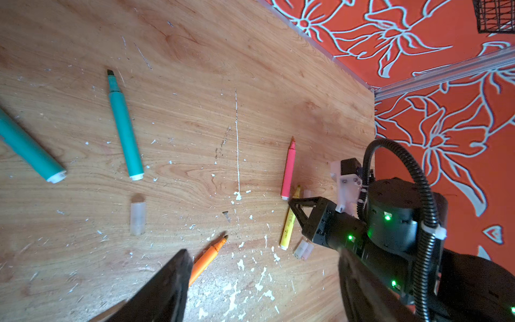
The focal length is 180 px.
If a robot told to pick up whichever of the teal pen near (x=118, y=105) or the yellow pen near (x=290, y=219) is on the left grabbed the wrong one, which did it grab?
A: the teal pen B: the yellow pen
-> B: the yellow pen
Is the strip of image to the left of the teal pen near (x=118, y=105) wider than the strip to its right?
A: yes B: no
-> B: no
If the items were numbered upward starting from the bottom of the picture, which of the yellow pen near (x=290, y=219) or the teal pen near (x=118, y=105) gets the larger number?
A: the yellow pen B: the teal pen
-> B: the teal pen
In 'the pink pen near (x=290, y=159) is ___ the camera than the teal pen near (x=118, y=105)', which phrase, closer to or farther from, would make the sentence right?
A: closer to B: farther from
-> B: farther from
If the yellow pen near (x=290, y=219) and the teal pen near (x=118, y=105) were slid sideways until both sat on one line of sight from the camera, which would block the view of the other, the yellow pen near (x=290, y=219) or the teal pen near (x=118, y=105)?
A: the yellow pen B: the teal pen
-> B: the teal pen
